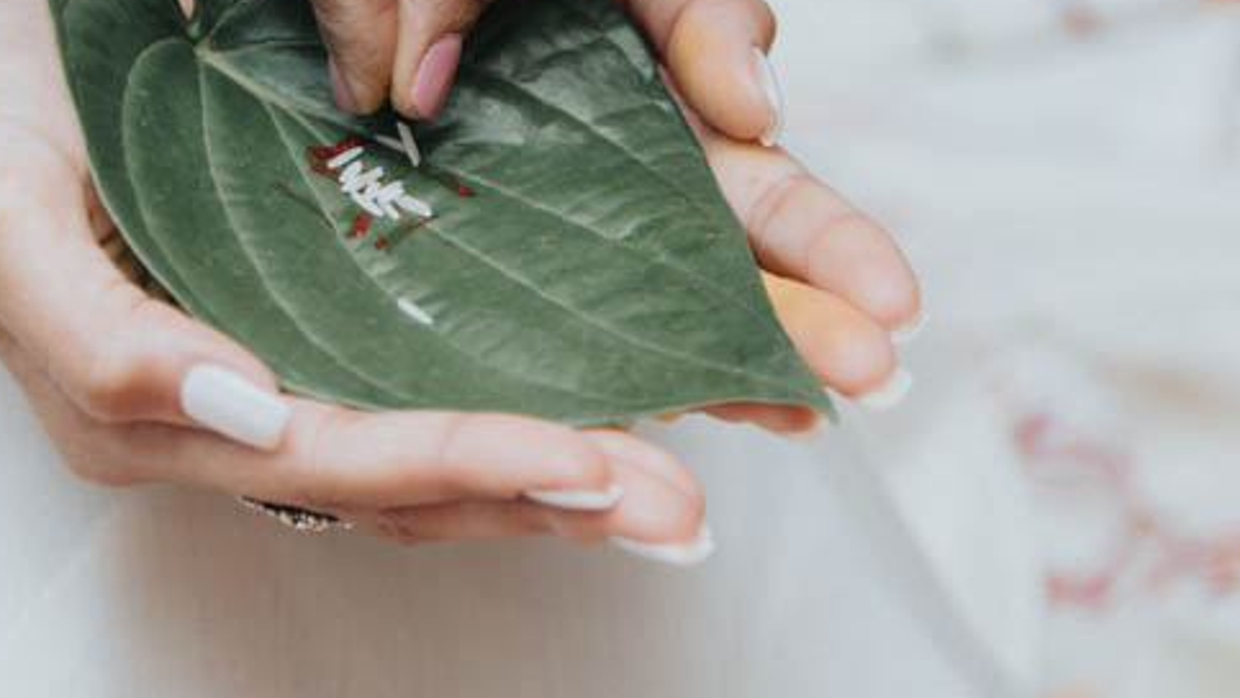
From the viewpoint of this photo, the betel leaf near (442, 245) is 567 mm away.
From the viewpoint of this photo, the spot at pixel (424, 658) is 596 mm away.
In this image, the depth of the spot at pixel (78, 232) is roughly 536 mm.
